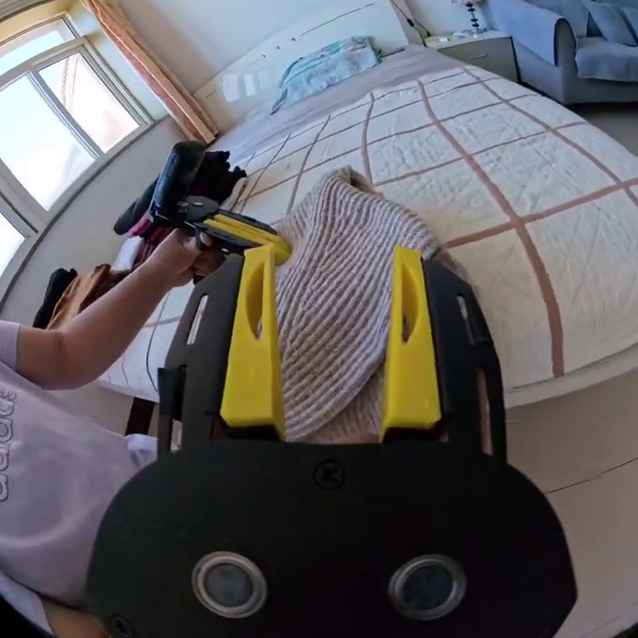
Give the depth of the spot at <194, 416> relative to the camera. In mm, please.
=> It's roughly 65mm from the lens.
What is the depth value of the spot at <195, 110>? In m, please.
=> I'd say 1.620m.
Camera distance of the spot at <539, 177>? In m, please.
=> Roughly 0.227m from the viewpoint.
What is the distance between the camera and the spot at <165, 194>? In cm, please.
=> The depth is 25.2cm.
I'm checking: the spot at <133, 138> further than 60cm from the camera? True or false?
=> true
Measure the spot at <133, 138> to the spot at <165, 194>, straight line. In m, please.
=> roughly 2.053m
